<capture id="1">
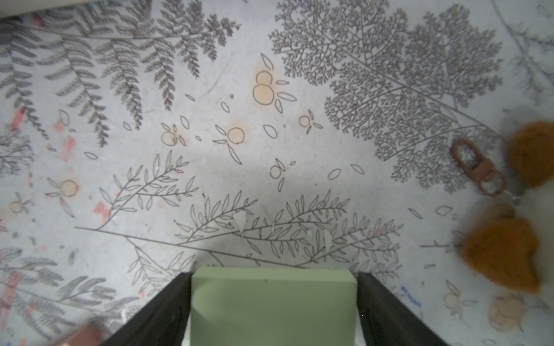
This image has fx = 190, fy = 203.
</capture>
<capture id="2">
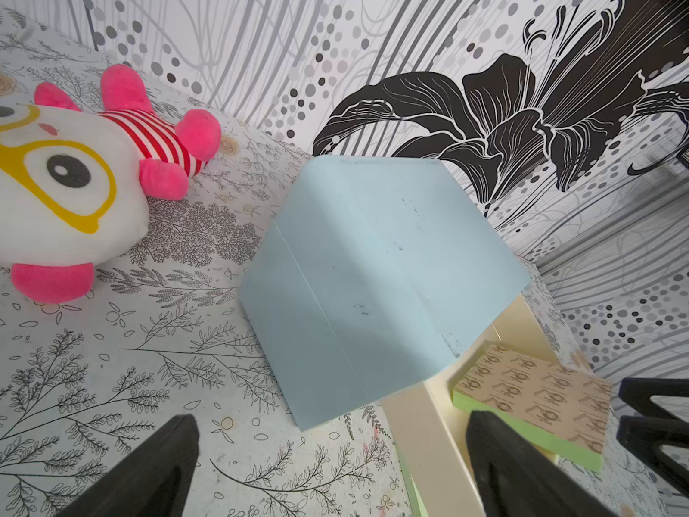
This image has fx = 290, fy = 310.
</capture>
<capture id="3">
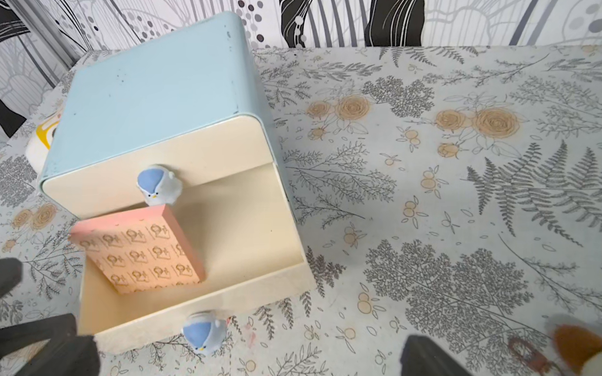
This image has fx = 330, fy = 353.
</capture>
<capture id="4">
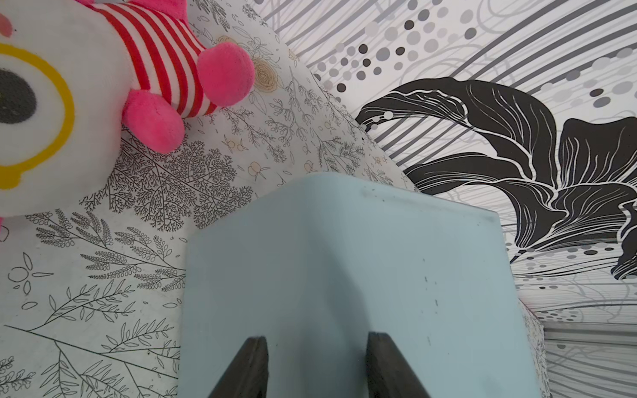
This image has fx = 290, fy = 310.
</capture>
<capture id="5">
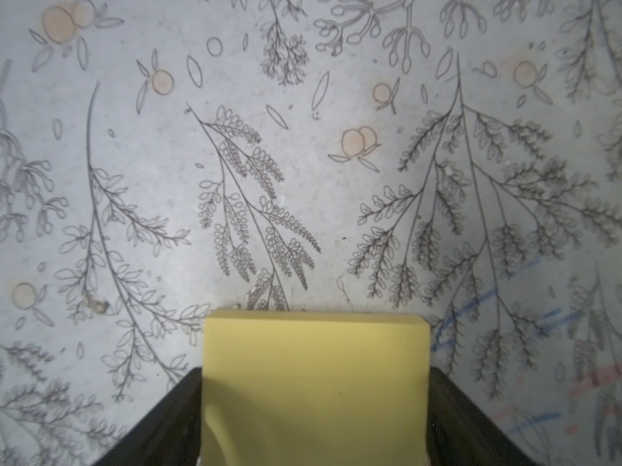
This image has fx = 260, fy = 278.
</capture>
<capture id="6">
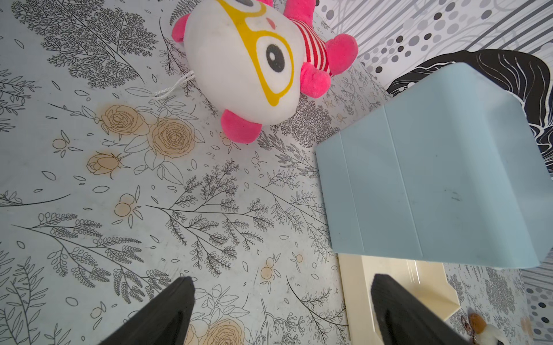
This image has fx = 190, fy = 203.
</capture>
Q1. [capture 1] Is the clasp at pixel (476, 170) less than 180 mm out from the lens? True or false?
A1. True.

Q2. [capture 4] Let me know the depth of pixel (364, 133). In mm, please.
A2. The image puts pixel (364, 133) at a depth of 406 mm.

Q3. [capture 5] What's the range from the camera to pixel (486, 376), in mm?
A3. In camera coordinates, pixel (486, 376) has a depth of 100 mm.

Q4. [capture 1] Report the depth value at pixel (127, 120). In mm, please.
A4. From the lens, pixel (127, 120) is about 99 mm away.

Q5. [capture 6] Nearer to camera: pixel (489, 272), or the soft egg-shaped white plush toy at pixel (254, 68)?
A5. Of pixel (489, 272) and the soft egg-shaped white plush toy at pixel (254, 68), nearest the camera position is the soft egg-shaped white plush toy at pixel (254, 68).

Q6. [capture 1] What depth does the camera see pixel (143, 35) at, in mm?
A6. In camera coordinates, pixel (143, 35) has a depth of 99 mm.

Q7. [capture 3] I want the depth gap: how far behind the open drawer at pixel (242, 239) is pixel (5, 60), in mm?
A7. The offset in depth of pixel (5, 60) relative to the open drawer at pixel (242, 239) is 272 mm.

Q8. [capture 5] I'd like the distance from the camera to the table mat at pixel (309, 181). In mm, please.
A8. The camera's distance to the table mat at pixel (309, 181) comes out to 98 mm.

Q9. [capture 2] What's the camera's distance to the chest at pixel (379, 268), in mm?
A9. The chest at pixel (379, 268) has a depth from the camera of 152 mm.

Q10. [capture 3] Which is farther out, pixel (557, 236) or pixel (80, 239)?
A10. Of pixel (557, 236) and pixel (80, 239), the more remote from the camera is pixel (557, 236).

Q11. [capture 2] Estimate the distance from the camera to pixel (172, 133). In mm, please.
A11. The estimated depth of pixel (172, 133) from the camera is 260 mm.

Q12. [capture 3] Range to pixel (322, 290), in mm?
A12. The z-distance from the camera to pixel (322, 290) is 311 mm.

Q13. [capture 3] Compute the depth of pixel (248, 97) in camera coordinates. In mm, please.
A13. The depth of pixel (248, 97) is 219 mm.

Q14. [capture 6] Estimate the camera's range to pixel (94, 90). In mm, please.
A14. The scene depth at pixel (94, 90) is 167 mm.

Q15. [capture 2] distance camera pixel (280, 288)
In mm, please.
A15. Looking through the camera, pixel (280, 288) is about 210 mm away.

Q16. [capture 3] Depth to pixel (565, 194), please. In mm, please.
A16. From the lens, pixel (565, 194) is about 325 mm away.

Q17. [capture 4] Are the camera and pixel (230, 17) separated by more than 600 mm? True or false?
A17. False.

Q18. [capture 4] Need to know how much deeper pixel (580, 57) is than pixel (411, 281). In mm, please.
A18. The camera's distance to pixel (580, 57) is greater than its distance to pixel (411, 281) by 157 mm.

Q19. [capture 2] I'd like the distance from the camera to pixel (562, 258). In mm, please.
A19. From where the picture was taken, pixel (562, 258) is about 766 mm away.

